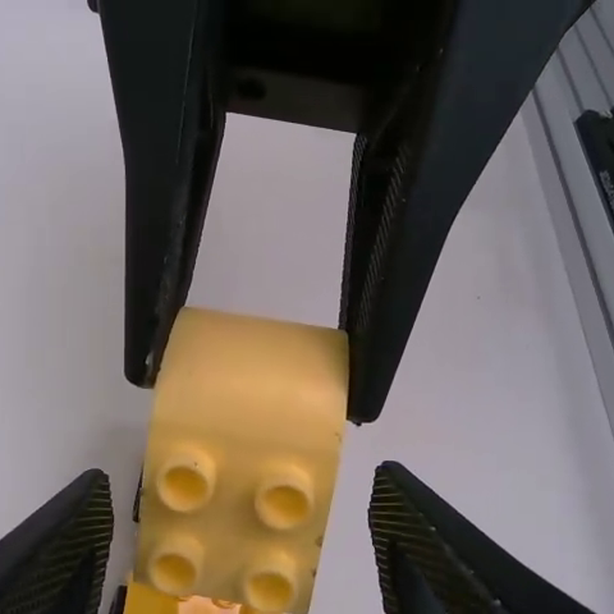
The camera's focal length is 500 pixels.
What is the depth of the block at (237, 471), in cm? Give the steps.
Real size ~ 3.0 cm
Opposite edges: (145, 458), (335, 485)
Apparent size = sqrt((335 - 145)**2 + (485 - 458)**2) = 192 px
Depth = focal length * real size / apparent size = 500 * 3.0 / 192 = 7.8 cm
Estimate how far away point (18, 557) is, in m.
0.061
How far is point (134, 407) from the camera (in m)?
0.223
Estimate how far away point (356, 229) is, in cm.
10.5
